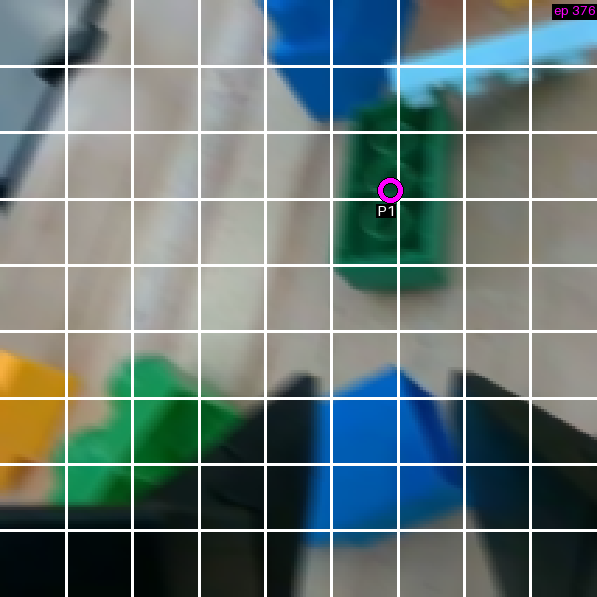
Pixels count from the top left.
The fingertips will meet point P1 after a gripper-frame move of 9 mm right, 27 mm up and 87 mm forward.
